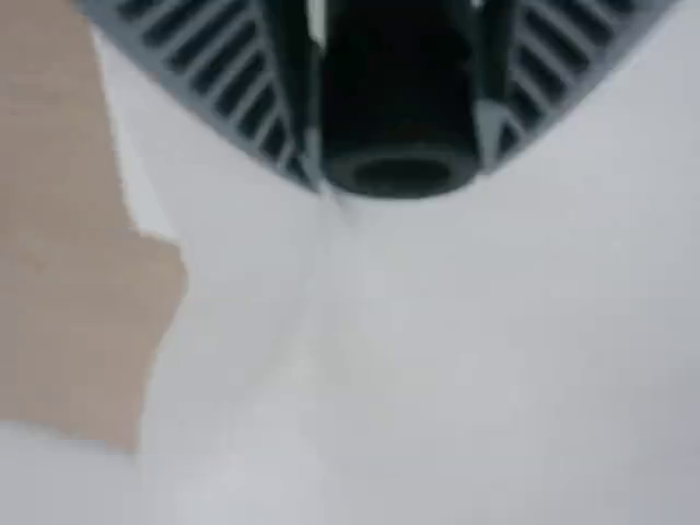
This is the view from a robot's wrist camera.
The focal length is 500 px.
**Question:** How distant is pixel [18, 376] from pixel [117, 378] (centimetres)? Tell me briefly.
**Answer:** Somewhere around 5.5 cm.

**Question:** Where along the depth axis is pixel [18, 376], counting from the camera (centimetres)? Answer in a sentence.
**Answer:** That's 27.1 cm.

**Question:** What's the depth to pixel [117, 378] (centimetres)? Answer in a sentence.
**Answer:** Pixel [117, 378] sits about 27.0 cm away.

